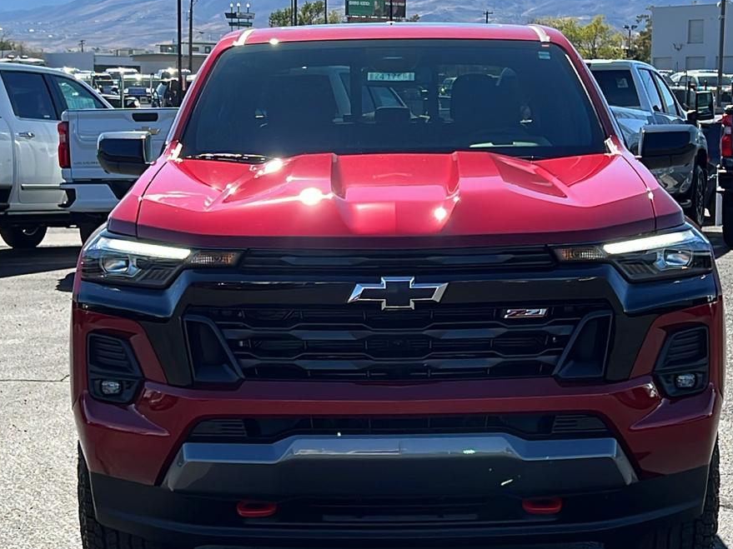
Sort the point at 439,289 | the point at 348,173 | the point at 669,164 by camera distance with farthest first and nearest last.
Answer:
the point at 669,164 > the point at 348,173 > the point at 439,289

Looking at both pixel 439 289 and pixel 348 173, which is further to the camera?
pixel 348 173

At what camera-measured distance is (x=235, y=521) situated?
3905 mm

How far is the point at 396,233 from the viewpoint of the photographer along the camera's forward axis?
3858 mm

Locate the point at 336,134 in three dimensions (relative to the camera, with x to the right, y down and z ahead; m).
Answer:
(-0.11, -0.51, 5.29)

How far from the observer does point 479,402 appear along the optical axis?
3.75m

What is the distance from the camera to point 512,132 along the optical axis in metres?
5.33

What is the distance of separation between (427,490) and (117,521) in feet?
2.95

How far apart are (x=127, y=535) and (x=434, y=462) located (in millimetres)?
1085

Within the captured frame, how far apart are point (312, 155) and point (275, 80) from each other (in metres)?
0.65

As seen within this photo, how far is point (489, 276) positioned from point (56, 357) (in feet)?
18.2

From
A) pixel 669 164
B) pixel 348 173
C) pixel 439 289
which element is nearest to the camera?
pixel 439 289

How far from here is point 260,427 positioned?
3.80 metres

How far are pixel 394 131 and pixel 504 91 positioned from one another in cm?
49

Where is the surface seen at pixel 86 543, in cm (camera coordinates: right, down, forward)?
(-84, 81, 438)

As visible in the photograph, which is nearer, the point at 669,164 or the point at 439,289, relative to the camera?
the point at 439,289

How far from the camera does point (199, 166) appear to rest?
4.92m

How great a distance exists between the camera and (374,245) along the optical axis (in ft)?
12.6

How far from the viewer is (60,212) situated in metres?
15.0

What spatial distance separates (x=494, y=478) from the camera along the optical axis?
3742 mm

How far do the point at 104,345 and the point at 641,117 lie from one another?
12.8 m

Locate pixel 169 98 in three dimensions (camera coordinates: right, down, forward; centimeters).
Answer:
(-316, -283, 2350)

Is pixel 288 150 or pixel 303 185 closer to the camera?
pixel 303 185
